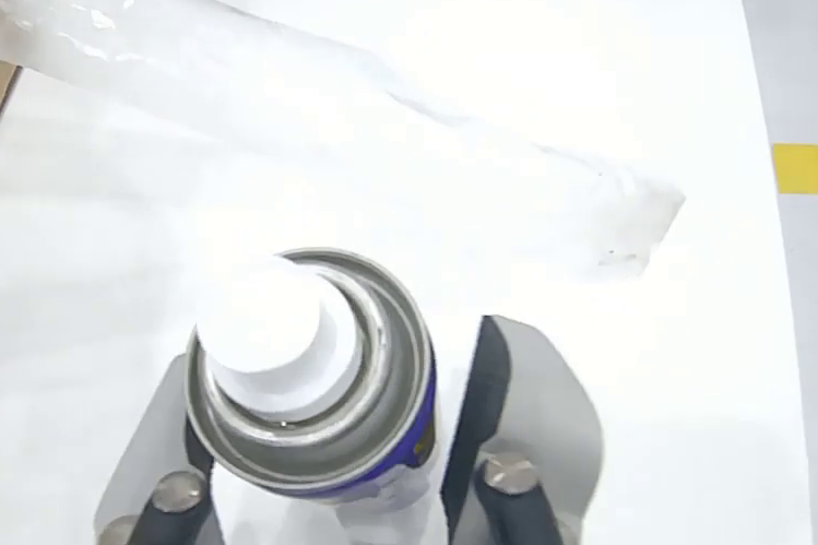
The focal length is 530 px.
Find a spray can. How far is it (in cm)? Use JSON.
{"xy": [310, 363], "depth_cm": 7.1}
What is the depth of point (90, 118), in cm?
24.9
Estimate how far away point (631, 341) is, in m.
0.171
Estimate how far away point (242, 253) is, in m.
0.210
